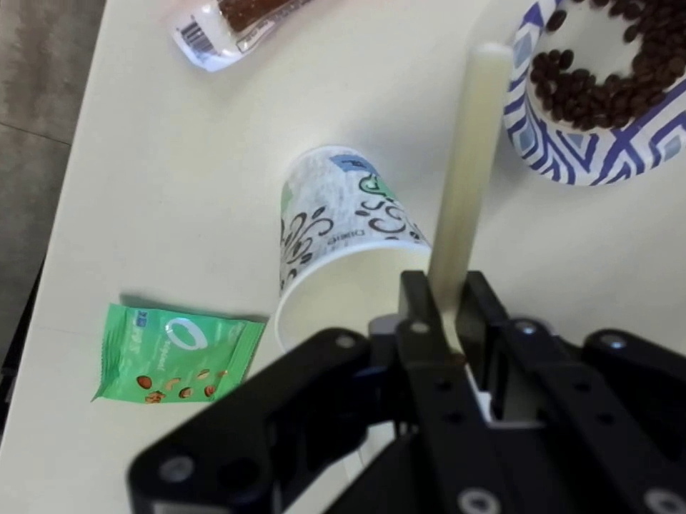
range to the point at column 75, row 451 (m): 0.45
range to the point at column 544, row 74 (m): 0.30
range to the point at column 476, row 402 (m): 0.09
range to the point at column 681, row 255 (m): 0.44
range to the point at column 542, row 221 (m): 0.38
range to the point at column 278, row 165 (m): 0.31
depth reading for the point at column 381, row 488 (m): 0.08
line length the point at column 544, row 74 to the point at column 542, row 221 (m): 0.12
